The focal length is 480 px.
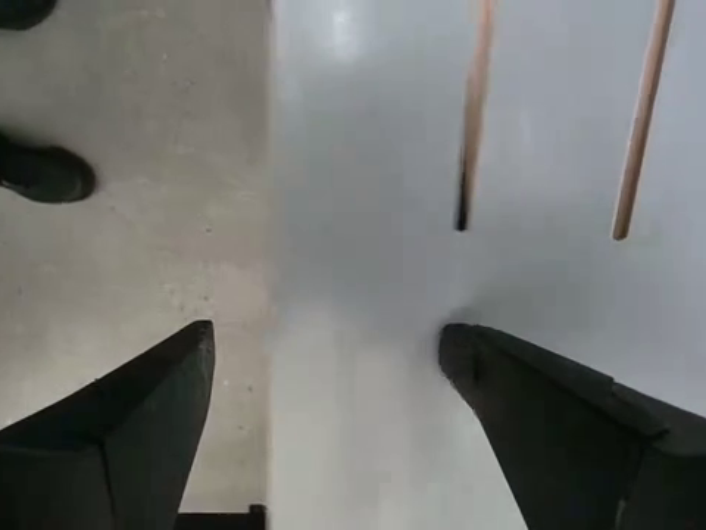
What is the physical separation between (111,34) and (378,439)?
37.61 inches

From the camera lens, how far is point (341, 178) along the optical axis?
4.44 inches

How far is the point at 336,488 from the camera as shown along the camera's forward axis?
0.135 metres

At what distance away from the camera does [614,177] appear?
0.112 meters

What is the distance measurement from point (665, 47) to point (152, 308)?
3.349ft

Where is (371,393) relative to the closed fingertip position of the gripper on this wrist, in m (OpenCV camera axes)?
(0.005, 0.015, 0.018)

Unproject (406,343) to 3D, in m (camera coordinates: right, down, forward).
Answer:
(0.013, 0.020, 0.123)

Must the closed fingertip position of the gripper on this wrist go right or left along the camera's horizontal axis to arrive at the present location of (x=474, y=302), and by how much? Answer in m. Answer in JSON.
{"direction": "right", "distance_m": 0.030}

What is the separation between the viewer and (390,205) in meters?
0.114

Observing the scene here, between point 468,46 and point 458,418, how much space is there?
9.1 centimetres

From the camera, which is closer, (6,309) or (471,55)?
(471,55)

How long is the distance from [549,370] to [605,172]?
5.4 centimetres

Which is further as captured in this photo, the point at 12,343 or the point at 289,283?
the point at 12,343

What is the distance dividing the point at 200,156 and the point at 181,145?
43 mm

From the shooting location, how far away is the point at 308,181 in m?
0.113

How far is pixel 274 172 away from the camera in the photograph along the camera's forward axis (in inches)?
4.42

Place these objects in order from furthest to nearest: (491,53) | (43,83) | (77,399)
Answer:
(43,83), (491,53), (77,399)

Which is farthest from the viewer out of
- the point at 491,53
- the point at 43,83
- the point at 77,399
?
the point at 43,83

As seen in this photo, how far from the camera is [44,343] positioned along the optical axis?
101.3cm

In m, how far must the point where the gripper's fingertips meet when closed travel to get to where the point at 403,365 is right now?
0.022

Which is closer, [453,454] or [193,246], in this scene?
[453,454]

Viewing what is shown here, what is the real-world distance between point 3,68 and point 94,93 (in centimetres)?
18.6

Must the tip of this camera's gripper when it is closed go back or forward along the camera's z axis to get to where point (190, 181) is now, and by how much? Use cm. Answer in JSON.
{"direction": "forward", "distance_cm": 79.6}

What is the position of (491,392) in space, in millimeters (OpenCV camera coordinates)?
(26, 25, 95)

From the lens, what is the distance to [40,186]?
838 mm

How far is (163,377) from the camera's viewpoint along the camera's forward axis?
0.072 metres

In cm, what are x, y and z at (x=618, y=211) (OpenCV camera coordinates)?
(6.0, -1.2, 11.4)
